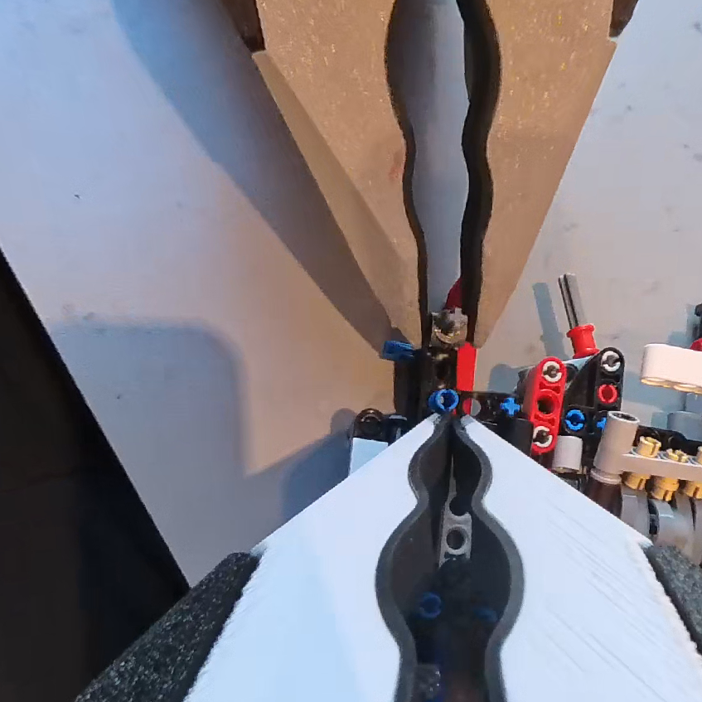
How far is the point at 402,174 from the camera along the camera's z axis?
0.14m

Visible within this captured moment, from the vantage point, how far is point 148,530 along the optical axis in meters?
0.24

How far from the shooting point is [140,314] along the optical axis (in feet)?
0.59

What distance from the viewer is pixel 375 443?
150mm

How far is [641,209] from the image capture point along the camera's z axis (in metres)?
0.20

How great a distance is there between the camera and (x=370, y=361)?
0.18m

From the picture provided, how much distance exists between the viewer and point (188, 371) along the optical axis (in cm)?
17.7

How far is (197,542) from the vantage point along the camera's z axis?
0.540ft

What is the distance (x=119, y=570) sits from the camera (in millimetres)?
236
